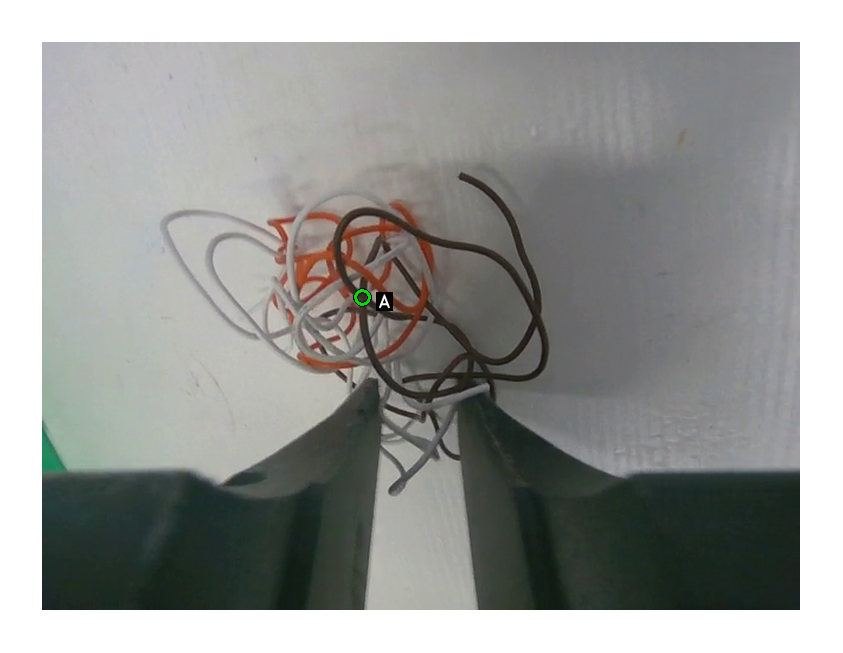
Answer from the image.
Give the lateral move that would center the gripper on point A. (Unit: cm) left 1.6 centimetres
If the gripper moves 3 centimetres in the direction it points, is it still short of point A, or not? no
